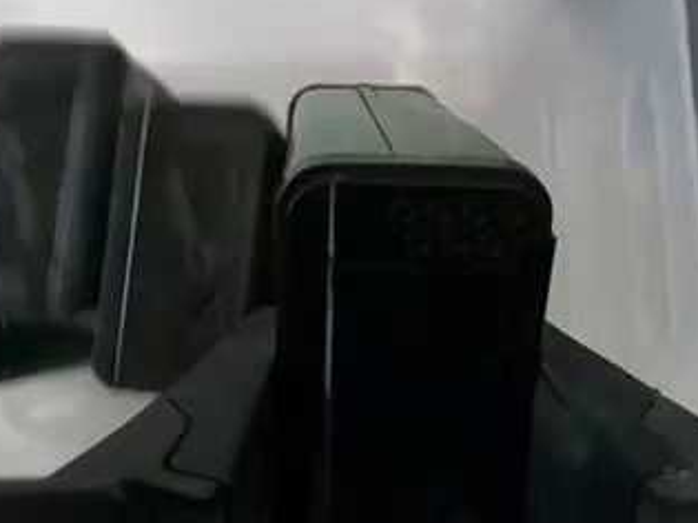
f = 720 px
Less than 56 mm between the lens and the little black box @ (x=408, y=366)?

No

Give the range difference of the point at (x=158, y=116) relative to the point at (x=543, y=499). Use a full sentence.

Taking the point at (x=543, y=499) as the reference, the point at (x=158, y=116) is farther away by 53 mm.

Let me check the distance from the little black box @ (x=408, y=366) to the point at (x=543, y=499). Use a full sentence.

The 3D distance between the little black box @ (x=408, y=366) and the point at (x=543, y=499) comes to 23 mm.

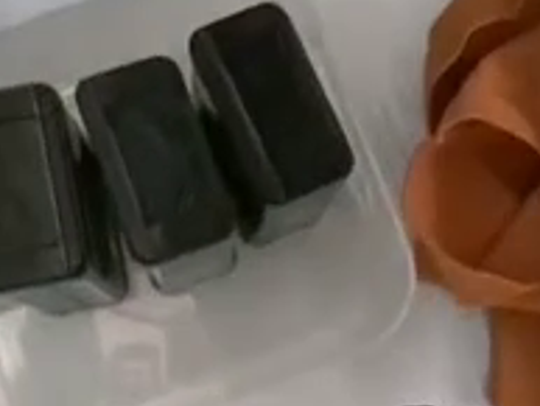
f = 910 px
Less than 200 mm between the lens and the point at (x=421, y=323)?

No

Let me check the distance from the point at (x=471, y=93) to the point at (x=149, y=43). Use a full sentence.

The 3D distance between the point at (x=471, y=93) and the point at (x=149, y=43) comes to 129 mm.

